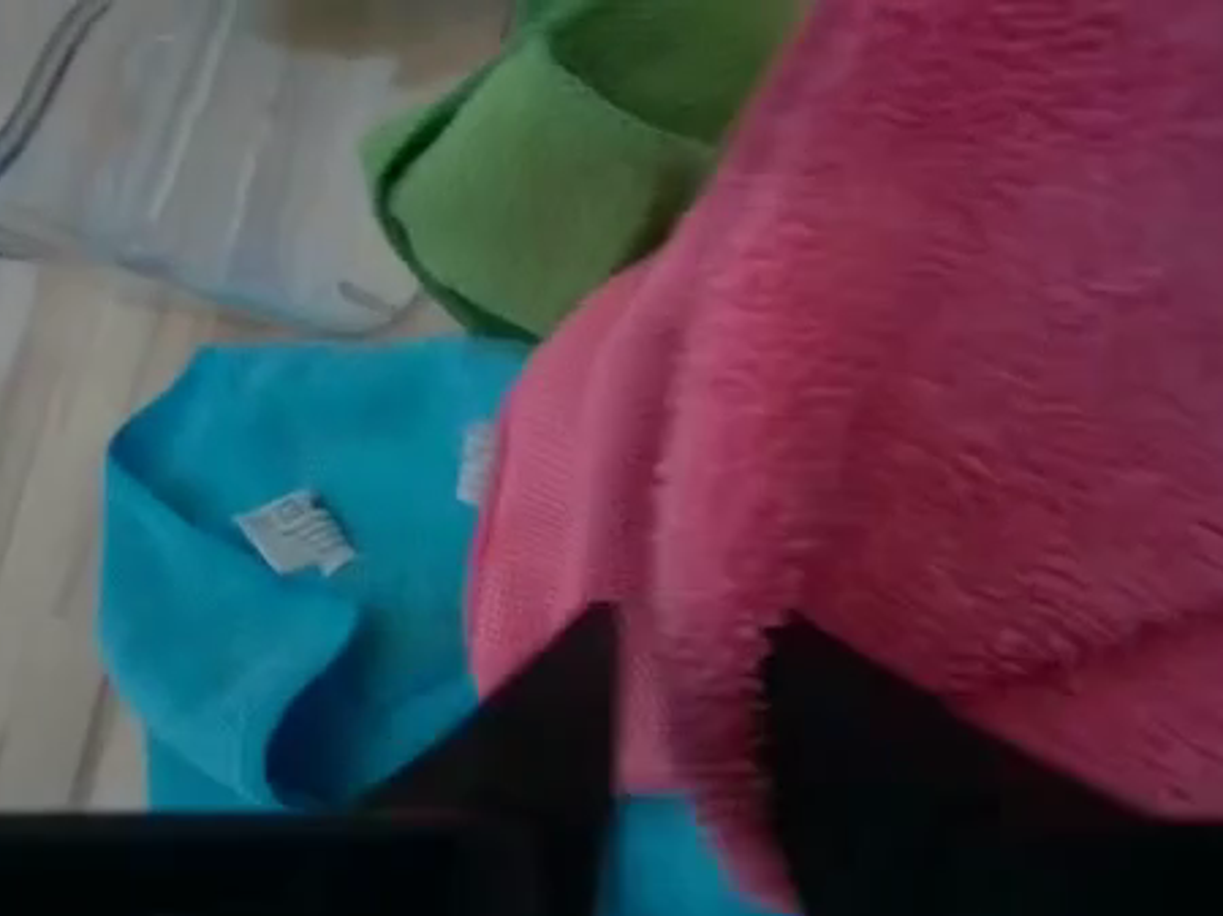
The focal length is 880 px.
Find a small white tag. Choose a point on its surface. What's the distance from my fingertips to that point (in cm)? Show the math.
Where the fingertips would meet: pixel (696, 651), depth ≈ 11.0 cm
Small white tag: pixel (289, 534), depth ≈ 21.5 cm
Ahead = object depth - fingertip depth = 21.5 - 11.0 = 10.5 cm
Right of the fingertips ≈ -9.0 cm
Down from the fingertips ≈ -1.0 cm
Straight-line distance = √(ahead² + right² + down²) = √(10.5² + (-9.0)² + (-1.0)²) = 13.9 cm
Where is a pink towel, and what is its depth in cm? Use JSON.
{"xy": [1044, 409], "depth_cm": 10.3}
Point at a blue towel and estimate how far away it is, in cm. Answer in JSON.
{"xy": [259, 626], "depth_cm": 20.9}
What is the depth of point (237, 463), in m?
0.235
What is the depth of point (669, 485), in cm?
10.1
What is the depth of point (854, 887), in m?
0.070
